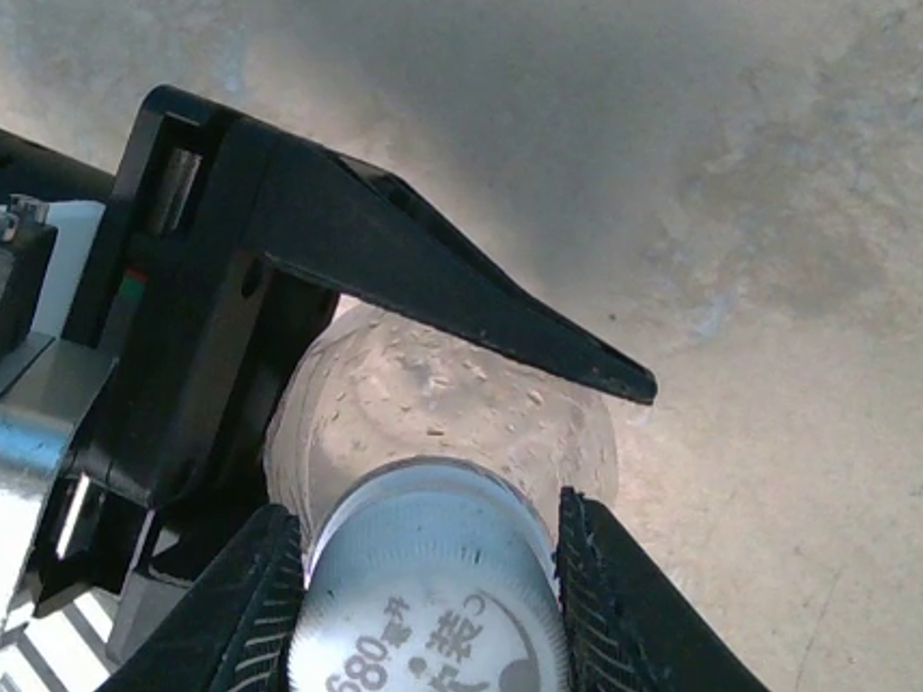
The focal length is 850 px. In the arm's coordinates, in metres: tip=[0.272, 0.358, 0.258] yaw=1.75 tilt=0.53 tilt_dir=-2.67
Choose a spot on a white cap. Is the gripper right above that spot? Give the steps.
White cap: at (425, 652)
Where the gripper would land: (431, 545)
Error right in the image ≈ 0.002 m
Error up in the image ≈ -0.006 m
Image right, in the arm's axes = (cos(yaw), sin(yaw)) = (cos(1.75), sin(1.75)) = (-0.178, 0.984)
Image up, in the arm's axes = (-sin(yaw), cos(yaw)) = (-0.984, -0.178)
Move = error right · image right + error up · image up = 0.002 · (-0.178, 0.984) + (-0.006) · (-0.984, -0.178) = (0.006, 0.003) m
Target = tip + move = (0.272, 0.358) + (0.006, 0.003) = (0.278, 0.361) m
Length of the move = √(0.006² + 0.003²) = 0.007 m
Lined up (within 0.02 m)? 0.007 < 0.02, so yes
